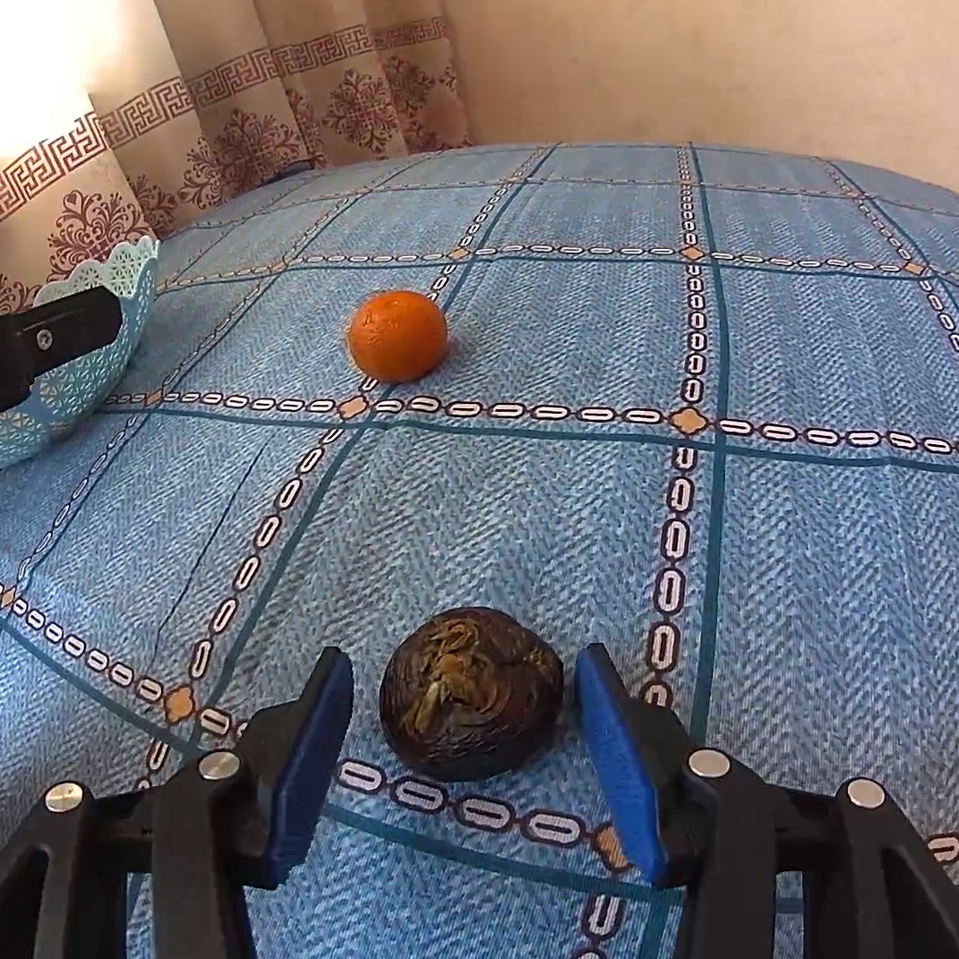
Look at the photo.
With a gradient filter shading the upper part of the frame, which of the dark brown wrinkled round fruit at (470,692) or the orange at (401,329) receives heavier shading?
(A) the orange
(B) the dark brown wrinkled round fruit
A
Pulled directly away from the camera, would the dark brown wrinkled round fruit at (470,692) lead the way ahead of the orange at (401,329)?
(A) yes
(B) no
B
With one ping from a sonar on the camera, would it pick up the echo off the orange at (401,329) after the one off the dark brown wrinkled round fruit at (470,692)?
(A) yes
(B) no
A
